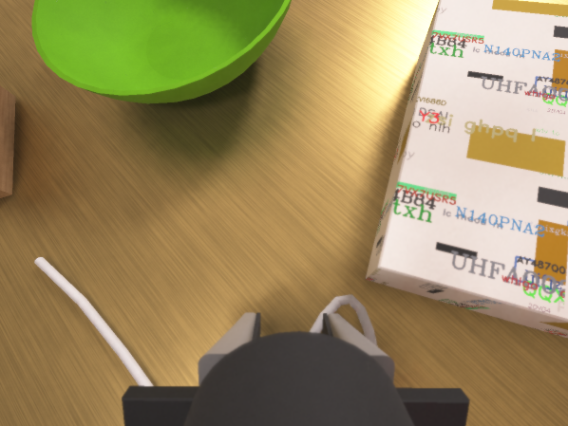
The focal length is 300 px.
Input: Compute the depth of the surface at (289, 156) in camera coordinates. Use mm. Digits only.
Output: 195
Input: Compute the depth of the surface at (533, 26) in camera coordinates. Use mm. Digits only.
Output: 151
Input: Compute the depth of the surface at (114, 112) in camera coordinates. Use mm. Digits only.
Output: 226
Input: Compute the depth of the bowl located at (155, 39) in camera coordinates. Use mm. Digits only.
Output: 239
Input: Compute the depth of the surface at (238, 24) in camera coordinates. Use mm. Digits only.
Output: 232
Input: Compute the depth of the surface at (139, 238) in camera coordinates. Use mm. Digits only.
Output: 191
Input: What depth would a depth sensor at the camera report for the surface at (436, 37) in mm? Digits only.
Output: 156
